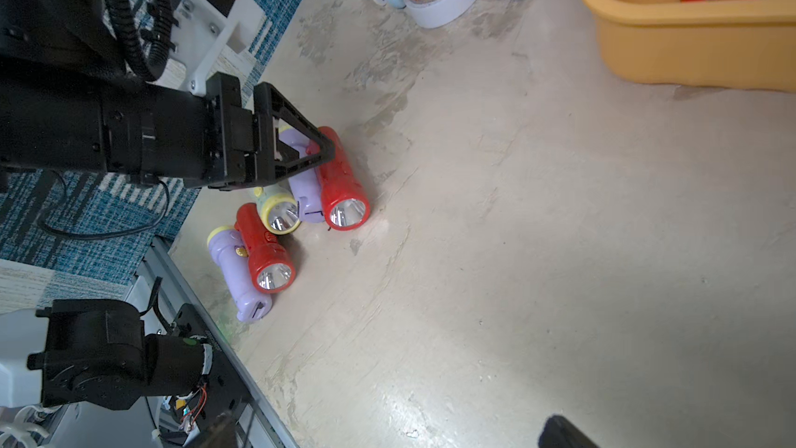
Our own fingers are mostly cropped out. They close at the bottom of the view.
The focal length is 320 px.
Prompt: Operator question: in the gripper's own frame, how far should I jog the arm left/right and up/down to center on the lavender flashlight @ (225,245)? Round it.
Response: The in-plane displacement from the gripper axis to the lavender flashlight @ (225,245) amounts to 21cm to the left and 7cm down.

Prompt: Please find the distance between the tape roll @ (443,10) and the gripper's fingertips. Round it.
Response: roughly 39cm

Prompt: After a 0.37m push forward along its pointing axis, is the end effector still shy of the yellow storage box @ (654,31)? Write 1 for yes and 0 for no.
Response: 0

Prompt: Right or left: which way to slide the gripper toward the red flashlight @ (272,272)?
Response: Should be left.

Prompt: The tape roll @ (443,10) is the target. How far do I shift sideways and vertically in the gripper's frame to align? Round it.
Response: To line the gripper up with the tape roll @ (443,10) in its own frame, it should move 5cm to the right and 16cm up.

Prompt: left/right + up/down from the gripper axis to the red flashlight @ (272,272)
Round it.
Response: The in-plane displacement from the gripper axis to the red flashlight @ (272,272) amounts to 13cm to the left and 8cm down.

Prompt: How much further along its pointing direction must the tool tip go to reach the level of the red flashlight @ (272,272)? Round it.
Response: Around 23cm forward.

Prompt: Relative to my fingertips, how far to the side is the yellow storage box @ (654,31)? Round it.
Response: For the yellow storage box @ (654,31): 15cm to the right.

